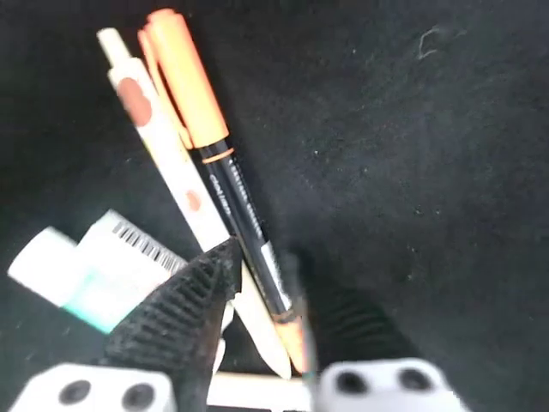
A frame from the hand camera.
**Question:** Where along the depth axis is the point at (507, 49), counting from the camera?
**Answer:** 0.127m

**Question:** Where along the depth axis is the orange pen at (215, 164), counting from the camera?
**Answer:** 0.134m

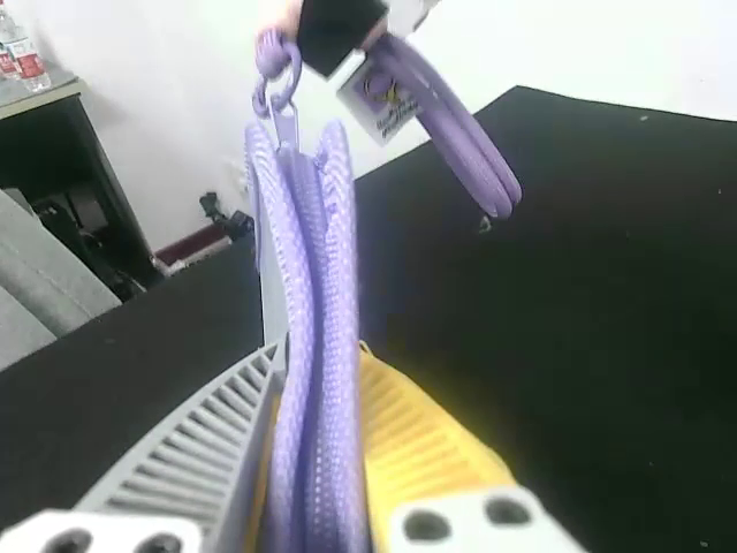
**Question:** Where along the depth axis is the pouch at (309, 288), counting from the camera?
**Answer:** 0.113m

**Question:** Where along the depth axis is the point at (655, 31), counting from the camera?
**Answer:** 0.595m

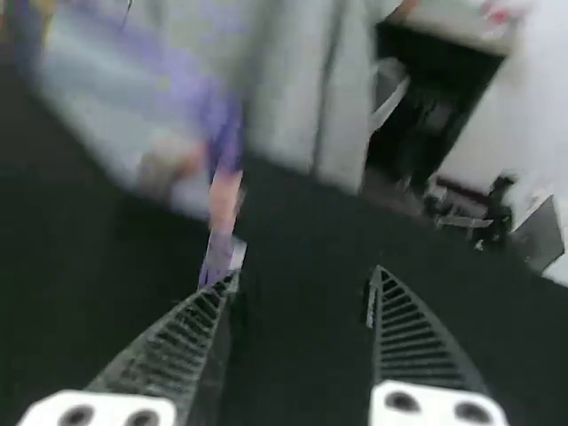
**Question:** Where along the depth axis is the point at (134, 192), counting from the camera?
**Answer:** 0.392m

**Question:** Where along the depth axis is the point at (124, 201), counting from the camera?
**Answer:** 0.382m

